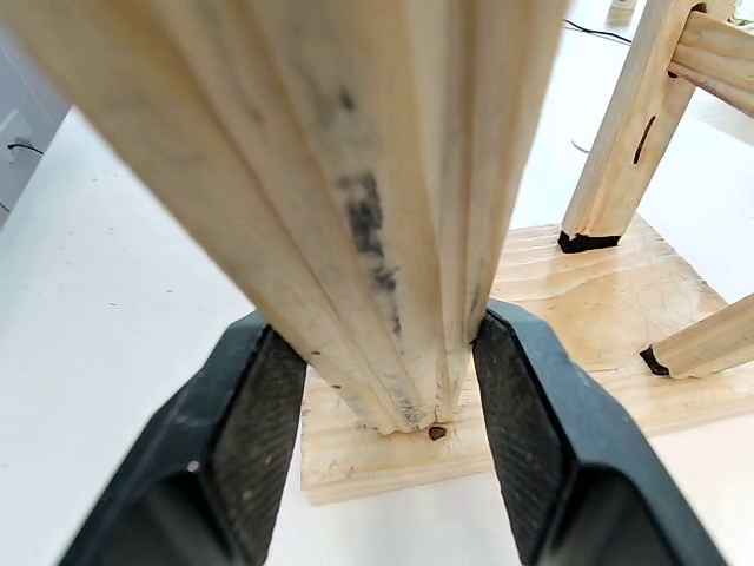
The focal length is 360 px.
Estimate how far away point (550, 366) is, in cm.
6.3
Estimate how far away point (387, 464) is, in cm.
14.7
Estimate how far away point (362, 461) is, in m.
0.147
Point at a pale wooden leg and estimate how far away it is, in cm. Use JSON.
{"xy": [650, 100], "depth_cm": 18.0}
